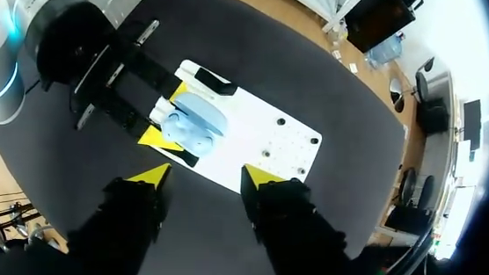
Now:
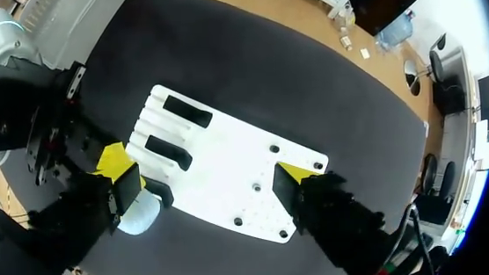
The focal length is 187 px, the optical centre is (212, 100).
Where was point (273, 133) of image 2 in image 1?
[281, 109]
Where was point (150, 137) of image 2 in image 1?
hidden
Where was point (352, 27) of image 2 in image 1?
[343, 42]
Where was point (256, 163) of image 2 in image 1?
[266, 133]
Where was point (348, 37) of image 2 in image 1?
[339, 51]
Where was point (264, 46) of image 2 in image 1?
[275, 41]
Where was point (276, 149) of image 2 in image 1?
[282, 122]
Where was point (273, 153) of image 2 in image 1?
[279, 125]
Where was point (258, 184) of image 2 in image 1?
[267, 150]
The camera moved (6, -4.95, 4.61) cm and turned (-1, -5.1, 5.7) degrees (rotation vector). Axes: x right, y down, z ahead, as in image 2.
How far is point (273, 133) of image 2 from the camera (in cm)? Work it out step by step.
Match in image 1: (281, 109)
Lens distortion: small
Corrected for the turn = (281, 109) rotated by (1, 5.1, -5.7) degrees = (301, 98)
Parallax in y = 98 - 133 = -35 px
Pixels from centre = 98 - 100 = -2 px
Depth = (focal length · move down - pixels from centre · move ahead) / parallax = (187 · (-4.95) - (-2) · 4.61) / (-35) = (-925.65 - (-9.22)) / (-35) = -916.43 / (-35) = 26.2 cm
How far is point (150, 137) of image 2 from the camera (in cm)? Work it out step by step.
Match in image 1: hidden, so can't triangulate
Estimated depth ≈ 23.4 cm
